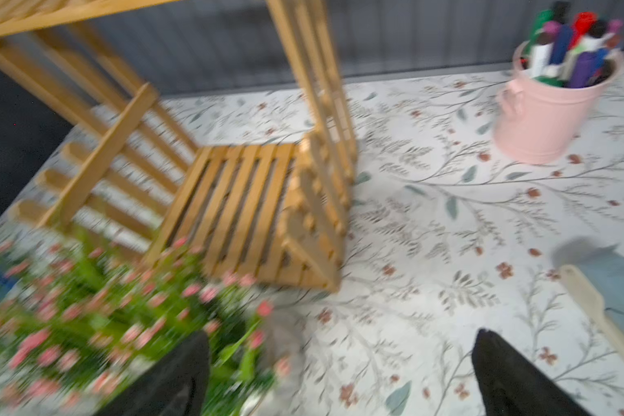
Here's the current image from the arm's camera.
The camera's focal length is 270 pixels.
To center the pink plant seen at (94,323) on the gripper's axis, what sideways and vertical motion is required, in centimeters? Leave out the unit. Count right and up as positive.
(-19.9, -9.3)

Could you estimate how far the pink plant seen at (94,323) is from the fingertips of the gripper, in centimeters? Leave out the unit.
23.5

